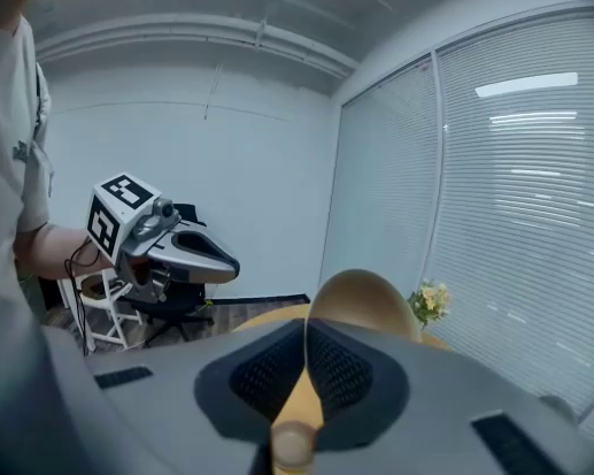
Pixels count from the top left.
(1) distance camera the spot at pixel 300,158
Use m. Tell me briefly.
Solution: Roughly 1.760 m.
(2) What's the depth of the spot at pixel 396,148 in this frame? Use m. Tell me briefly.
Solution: Somewhere near 0.981 m.
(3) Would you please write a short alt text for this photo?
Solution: A wide-angle view past a gripper's dark fingers shows an office with a person holding another gripper.
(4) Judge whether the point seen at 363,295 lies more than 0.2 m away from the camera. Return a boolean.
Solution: false
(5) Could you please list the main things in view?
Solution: Grippers, marker cube, tan rounded object, table, flowers, chairs, blinds, person
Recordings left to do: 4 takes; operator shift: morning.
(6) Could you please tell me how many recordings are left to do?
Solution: There are 4 takes left to do.
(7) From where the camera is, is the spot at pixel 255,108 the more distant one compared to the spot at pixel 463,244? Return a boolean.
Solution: true
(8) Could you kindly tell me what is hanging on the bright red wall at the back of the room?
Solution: The back wall is white, not red.
